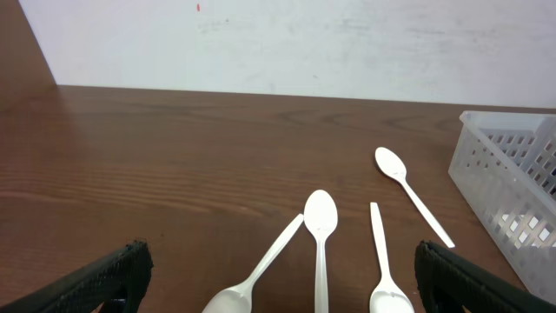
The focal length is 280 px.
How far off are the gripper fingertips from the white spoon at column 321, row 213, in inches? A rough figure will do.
9 inches
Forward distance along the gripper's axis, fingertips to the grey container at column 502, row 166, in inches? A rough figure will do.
7 inches
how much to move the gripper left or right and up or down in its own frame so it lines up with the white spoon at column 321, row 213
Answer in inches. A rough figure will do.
2 inches to the right, then 5 inches down
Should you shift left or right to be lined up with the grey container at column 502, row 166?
Right
